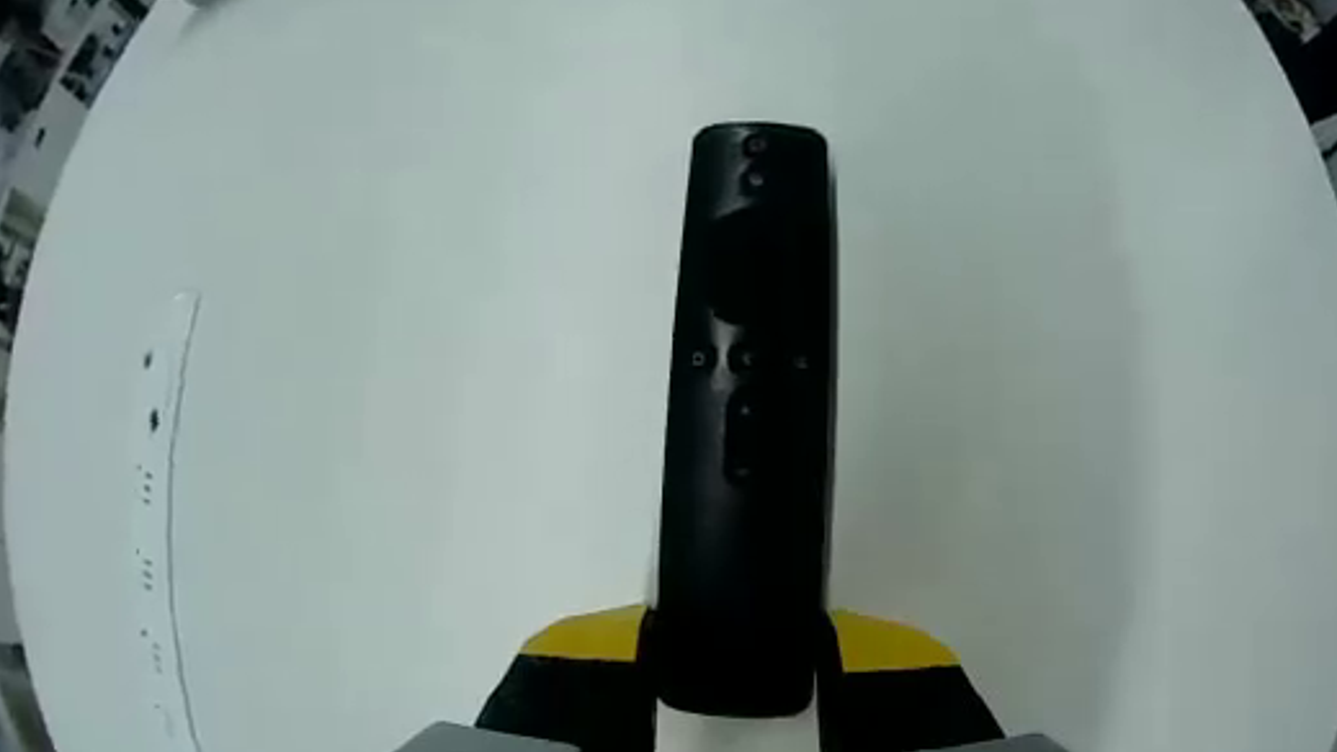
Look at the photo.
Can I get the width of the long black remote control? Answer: I'd say 1.4 in.
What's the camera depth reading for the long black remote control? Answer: 4.0 in from the camera.
